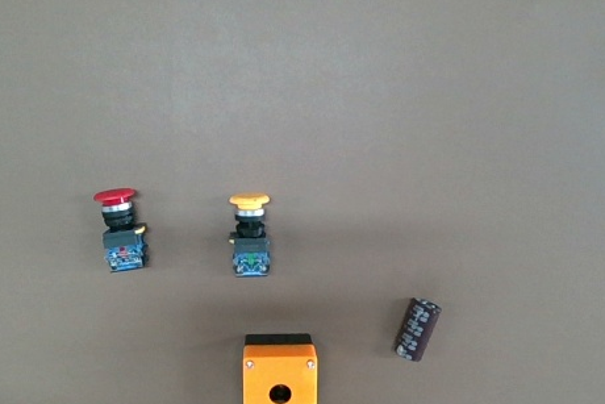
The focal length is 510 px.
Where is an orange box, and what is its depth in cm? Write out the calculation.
Location: (280, 362)
Edge pixels: (243, 382), (317, 382)
Apparent size = 317 - 243 = 74 px
True size ≈ 7.1 cm
Depth = focal length · true size / apparent size = 510 · 7.1 / 74 = 48.9 cm
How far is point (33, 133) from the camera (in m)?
0.492
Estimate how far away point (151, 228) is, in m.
0.517
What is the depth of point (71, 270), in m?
0.522
